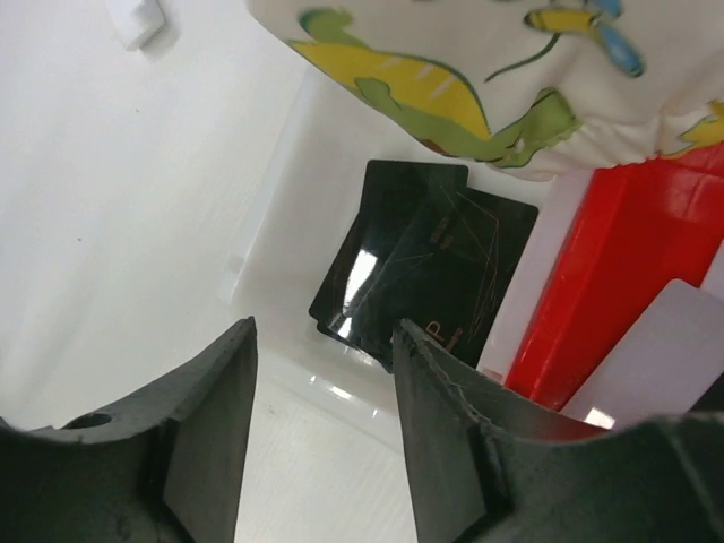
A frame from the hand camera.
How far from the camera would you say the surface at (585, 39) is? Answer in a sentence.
Seen from the camera, the surface at (585, 39) lies at a depth of 0.085 m.
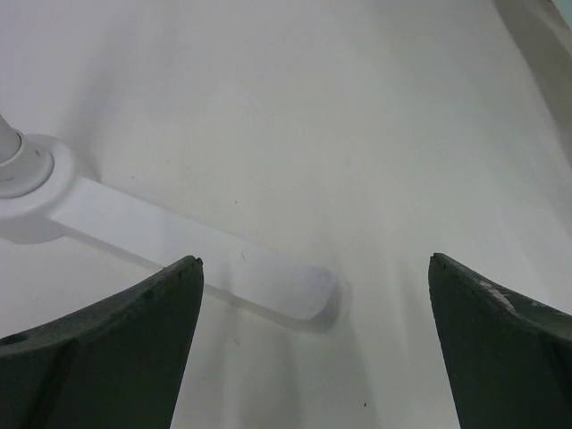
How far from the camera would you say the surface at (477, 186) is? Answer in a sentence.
Seen from the camera, the surface at (477, 186) lies at a depth of 0.243 m.
